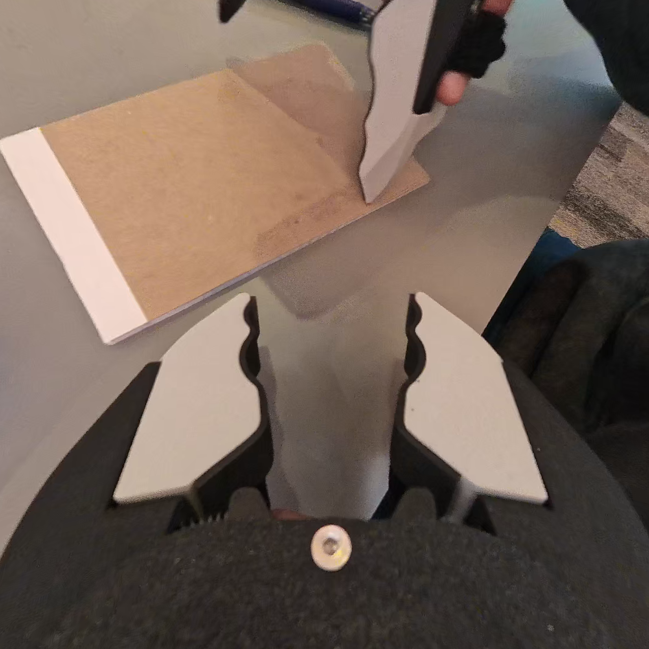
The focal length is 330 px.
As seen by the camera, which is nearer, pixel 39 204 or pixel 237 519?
pixel 237 519

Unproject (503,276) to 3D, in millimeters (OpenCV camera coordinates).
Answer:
(111, -30, 197)

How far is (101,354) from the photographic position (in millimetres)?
161

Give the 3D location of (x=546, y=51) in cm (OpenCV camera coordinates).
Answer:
(18.1, -22.3, 25.4)

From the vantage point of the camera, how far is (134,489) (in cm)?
6.2

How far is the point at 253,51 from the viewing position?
21.9cm

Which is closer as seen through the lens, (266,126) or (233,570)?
(233,570)

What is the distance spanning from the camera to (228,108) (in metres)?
0.205

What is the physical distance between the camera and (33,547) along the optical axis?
0.055 meters

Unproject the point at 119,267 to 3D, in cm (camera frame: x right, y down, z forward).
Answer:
(-10.4, -3.0, 17.2)

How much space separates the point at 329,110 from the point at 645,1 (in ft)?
0.584

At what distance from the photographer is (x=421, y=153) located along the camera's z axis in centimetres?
21.4

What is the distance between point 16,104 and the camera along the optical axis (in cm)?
18.9

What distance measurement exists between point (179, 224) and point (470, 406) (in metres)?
0.172

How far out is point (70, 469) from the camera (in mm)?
66

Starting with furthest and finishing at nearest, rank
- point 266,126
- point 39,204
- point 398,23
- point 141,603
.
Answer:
point 266,126
point 39,204
point 398,23
point 141,603

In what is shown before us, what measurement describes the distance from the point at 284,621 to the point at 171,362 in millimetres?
66

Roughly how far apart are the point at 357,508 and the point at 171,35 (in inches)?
11.96

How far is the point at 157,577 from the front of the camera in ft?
0.156

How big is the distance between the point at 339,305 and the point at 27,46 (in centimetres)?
24.1

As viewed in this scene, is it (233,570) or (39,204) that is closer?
(233,570)

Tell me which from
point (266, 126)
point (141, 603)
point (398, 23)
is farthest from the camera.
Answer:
point (266, 126)

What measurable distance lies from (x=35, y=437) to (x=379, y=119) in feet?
0.694
